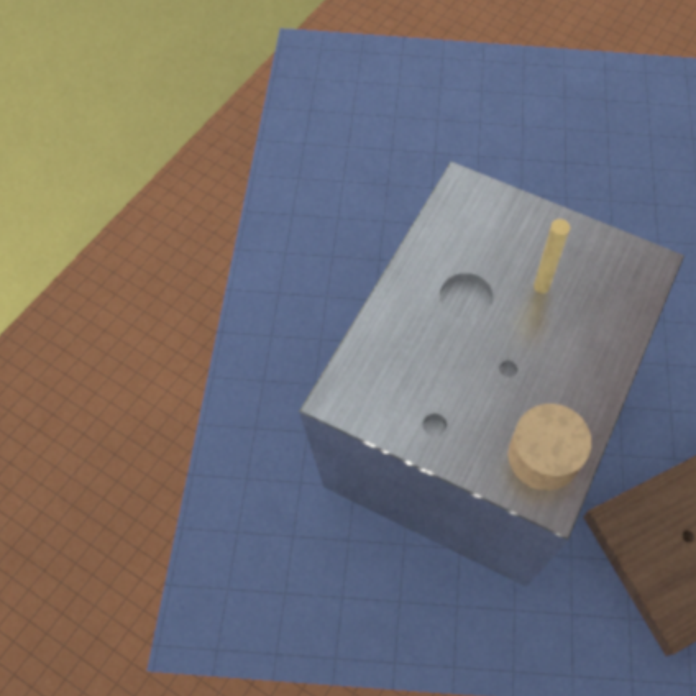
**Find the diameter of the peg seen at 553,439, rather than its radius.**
0.022 metres

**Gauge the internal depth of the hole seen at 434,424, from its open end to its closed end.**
0.005 metres

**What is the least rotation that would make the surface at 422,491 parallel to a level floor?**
90 degrees

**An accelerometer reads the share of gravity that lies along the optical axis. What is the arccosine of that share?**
27 degrees

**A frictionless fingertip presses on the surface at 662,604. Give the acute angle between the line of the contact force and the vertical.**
0 degrees

